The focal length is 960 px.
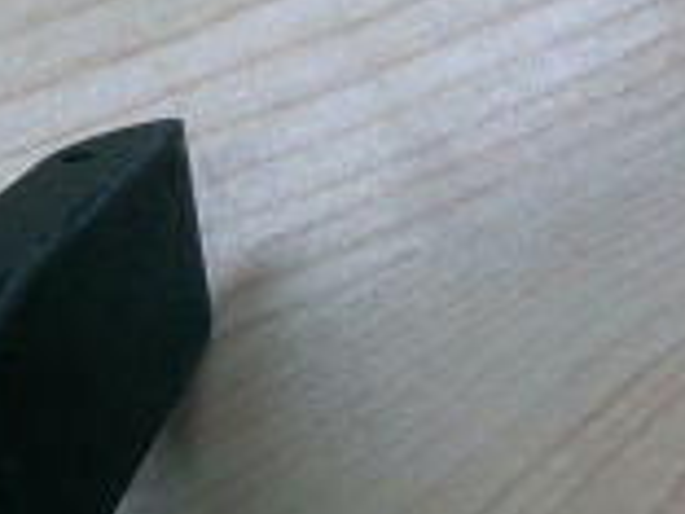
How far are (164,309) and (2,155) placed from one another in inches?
1.57

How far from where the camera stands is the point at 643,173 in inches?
3.97

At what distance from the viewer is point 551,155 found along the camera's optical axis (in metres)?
0.104

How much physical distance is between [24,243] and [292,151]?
4.2 cm

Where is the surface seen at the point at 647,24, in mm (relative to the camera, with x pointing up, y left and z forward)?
(28, -36, 107)

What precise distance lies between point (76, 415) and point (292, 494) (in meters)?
0.029

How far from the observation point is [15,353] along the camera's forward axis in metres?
0.068

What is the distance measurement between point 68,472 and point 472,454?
0.038 metres

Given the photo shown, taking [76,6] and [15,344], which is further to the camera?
[76,6]

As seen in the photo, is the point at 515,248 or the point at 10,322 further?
the point at 515,248

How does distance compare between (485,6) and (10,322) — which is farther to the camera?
(485,6)

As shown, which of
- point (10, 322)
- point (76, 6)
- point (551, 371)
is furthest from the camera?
point (76, 6)

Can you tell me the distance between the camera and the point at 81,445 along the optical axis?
7.5 centimetres

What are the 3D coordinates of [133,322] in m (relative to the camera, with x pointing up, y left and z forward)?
(-0.005, 0.016, 0.082)

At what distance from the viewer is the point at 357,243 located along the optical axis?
104 millimetres

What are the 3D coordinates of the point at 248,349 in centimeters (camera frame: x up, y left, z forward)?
(-0.9, 0.9, 10.2)

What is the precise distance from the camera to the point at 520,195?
10.3 centimetres

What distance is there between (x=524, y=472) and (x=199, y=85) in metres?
0.057

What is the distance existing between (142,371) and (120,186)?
0.60 inches

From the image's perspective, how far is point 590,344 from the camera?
0.096 metres

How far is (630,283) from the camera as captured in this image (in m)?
0.097

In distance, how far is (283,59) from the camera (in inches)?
4.49

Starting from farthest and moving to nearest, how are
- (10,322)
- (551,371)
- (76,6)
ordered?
1. (76,6)
2. (551,371)
3. (10,322)
